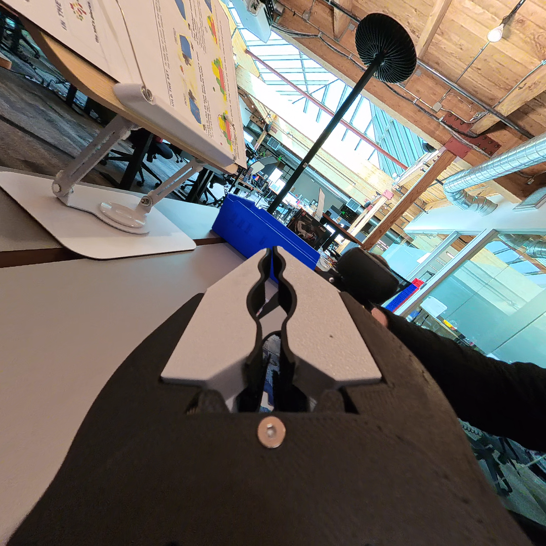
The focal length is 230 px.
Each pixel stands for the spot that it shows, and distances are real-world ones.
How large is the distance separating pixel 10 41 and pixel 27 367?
256.18 inches

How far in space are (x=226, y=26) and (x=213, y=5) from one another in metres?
0.048

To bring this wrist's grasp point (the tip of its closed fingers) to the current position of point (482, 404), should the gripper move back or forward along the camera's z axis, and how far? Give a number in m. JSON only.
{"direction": "forward", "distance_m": 0.167}

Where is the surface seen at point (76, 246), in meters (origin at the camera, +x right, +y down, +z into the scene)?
(-0.217, -0.029, 0.253)

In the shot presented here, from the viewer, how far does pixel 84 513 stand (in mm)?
39

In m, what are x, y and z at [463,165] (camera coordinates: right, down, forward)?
(2.939, -1.648, 3.525)

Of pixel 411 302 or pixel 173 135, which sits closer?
pixel 173 135

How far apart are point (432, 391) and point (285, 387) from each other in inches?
7.38

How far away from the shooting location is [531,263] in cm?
301.3

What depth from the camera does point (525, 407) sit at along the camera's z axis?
29.7 cm

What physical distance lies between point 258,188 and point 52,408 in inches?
165.85

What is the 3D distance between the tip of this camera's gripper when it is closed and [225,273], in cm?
30.4

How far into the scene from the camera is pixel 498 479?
2.166 meters

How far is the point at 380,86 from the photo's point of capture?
137.63 inches

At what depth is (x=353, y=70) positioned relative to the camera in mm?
3543

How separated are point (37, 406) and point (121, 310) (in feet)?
0.329

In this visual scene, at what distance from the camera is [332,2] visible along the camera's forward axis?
8.980ft

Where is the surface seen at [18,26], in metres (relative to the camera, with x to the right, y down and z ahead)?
(-4.095, -3.976, 3.692)

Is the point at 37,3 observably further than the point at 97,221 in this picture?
No

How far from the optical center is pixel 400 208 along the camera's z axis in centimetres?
379.0

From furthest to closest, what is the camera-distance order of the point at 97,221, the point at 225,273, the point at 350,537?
the point at 225,273
the point at 97,221
the point at 350,537

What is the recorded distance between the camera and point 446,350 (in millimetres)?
337

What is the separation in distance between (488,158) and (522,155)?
1.334 metres

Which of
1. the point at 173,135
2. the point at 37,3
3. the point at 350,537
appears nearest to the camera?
the point at 350,537

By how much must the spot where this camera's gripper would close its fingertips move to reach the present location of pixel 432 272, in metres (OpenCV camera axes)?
(3.328, -0.005, 4.623)

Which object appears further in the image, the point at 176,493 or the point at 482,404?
the point at 482,404

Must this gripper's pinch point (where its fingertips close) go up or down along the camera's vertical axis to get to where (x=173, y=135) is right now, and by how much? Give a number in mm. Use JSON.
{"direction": "up", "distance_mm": 149}
